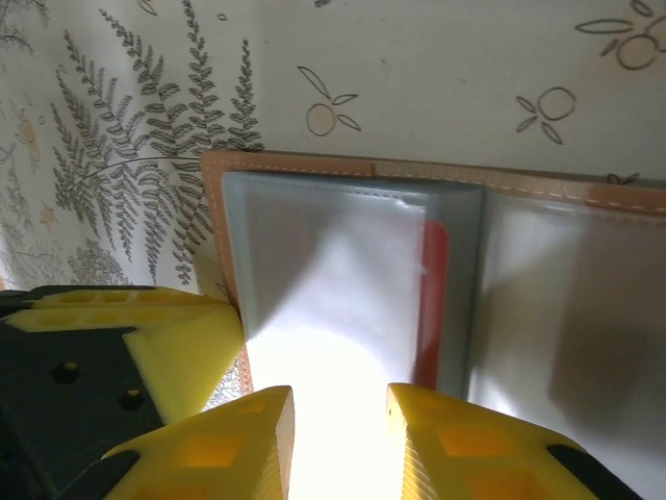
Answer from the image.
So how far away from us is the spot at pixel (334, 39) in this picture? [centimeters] ~9.2 cm
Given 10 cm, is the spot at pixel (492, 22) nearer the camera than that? yes
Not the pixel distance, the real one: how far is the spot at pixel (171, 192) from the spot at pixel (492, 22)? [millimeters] ~117 mm
